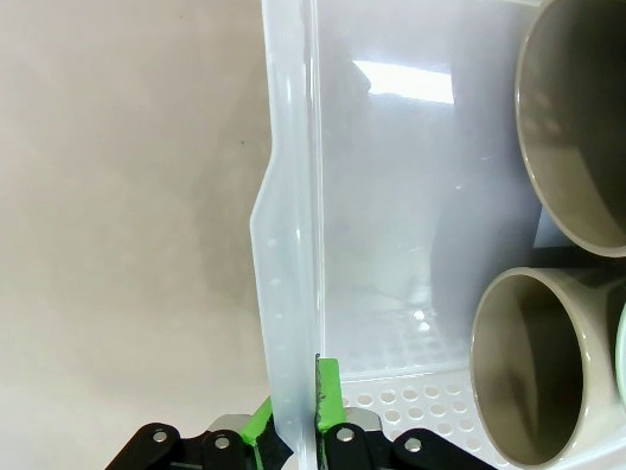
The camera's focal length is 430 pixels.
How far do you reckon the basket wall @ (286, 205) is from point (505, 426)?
Roughly 6.4 in in a straight line.

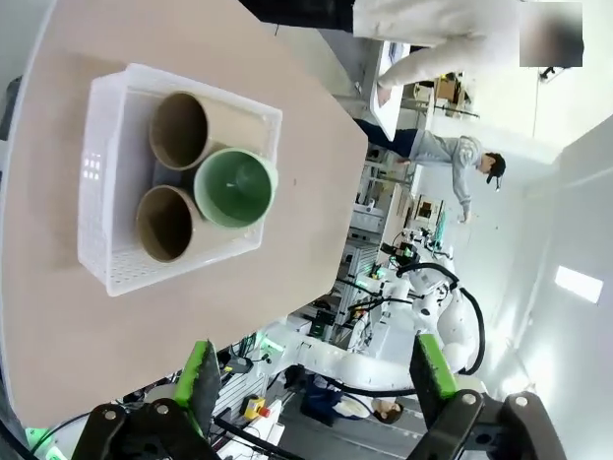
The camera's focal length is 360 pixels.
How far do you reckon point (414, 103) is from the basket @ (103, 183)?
Roughly 162.3 in in a straight line.

